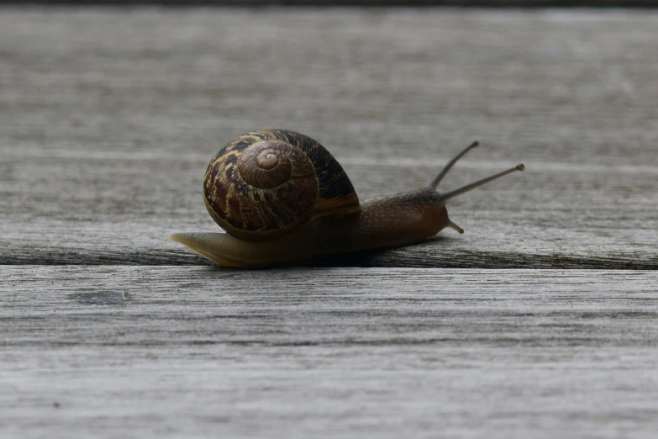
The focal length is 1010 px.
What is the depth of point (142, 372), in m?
0.150
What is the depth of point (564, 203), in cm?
21.4
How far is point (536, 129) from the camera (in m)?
0.267
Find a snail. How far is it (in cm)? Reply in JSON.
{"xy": [306, 205], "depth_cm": 19.7}
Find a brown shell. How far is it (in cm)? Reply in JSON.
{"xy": [274, 185], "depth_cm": 19.3}
